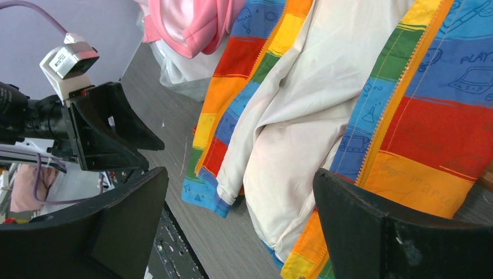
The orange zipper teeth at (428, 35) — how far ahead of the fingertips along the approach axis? Approximately 12.7 centimetres.
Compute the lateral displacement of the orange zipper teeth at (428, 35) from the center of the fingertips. 16.4 centimetres to the right.
